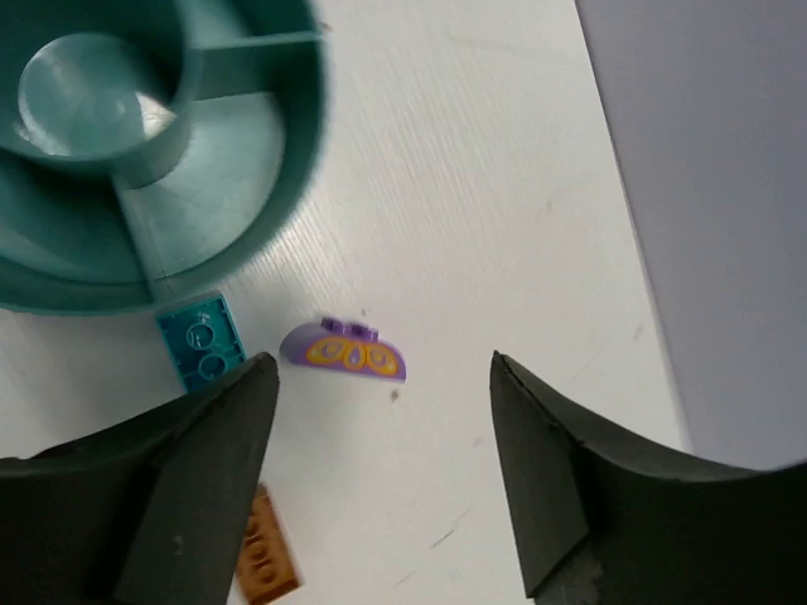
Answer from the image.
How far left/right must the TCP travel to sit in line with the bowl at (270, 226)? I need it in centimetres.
That's 4 centimetres left.

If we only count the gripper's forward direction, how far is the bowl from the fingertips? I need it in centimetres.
It's 5 centimetres.

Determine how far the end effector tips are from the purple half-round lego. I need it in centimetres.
Around 13 centimetres, I'd say.

